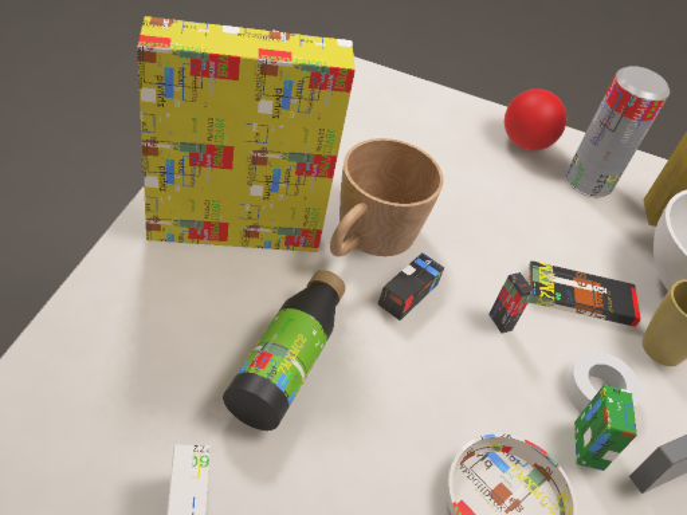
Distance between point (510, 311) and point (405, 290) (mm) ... 89
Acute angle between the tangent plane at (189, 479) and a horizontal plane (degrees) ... 0
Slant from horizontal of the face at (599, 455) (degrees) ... 90
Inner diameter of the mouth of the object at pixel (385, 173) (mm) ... 84
